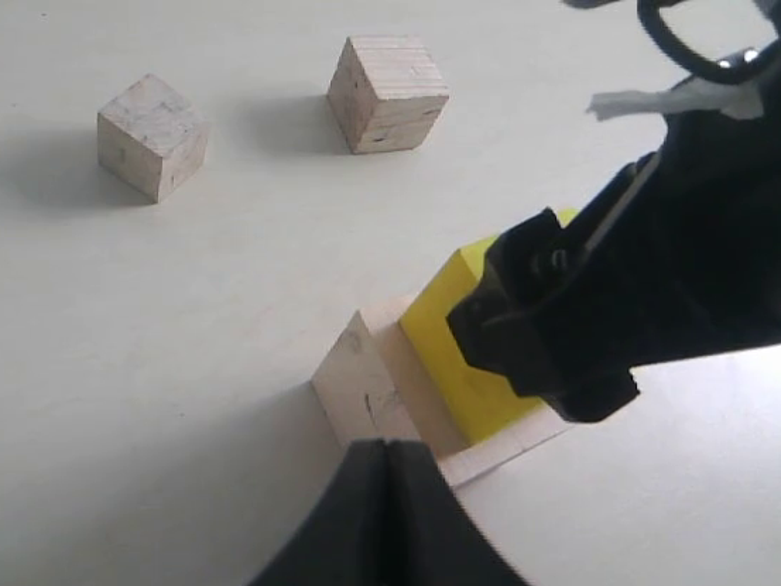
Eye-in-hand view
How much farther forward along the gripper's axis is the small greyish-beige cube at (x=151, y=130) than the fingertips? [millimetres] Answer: 251
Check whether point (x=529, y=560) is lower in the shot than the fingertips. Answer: yes
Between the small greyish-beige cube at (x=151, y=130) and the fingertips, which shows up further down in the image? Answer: the fingertips
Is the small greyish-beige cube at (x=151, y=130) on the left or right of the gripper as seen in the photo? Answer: left
